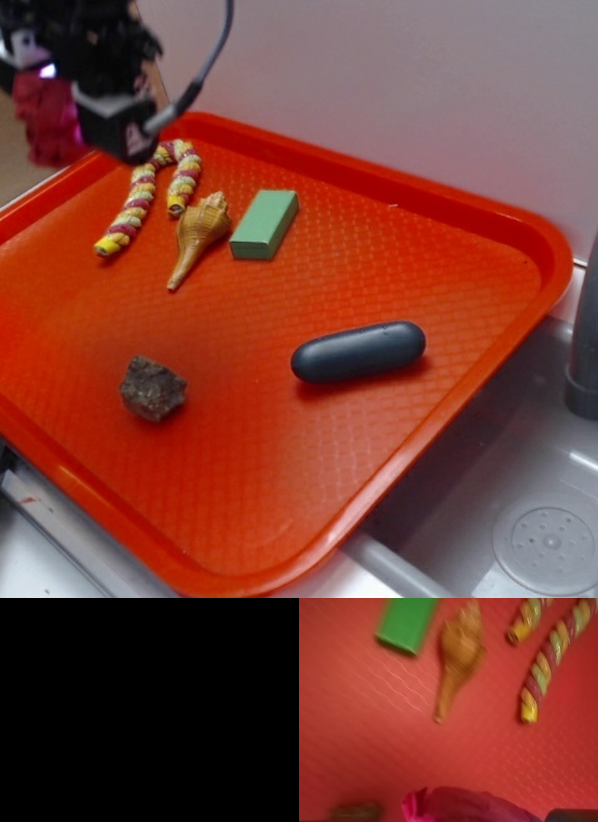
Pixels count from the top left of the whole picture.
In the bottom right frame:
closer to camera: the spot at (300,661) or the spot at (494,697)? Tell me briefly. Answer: Should be the spot at (300,661).
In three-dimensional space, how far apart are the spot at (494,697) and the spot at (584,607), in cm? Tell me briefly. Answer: ~10.7 cm
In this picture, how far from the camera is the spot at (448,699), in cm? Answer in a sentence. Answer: Its depth is about 19.4 cm.
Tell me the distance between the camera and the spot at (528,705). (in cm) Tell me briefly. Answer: Roughly 20.2 cm from the viewpoint.
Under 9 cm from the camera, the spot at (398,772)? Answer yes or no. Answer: no
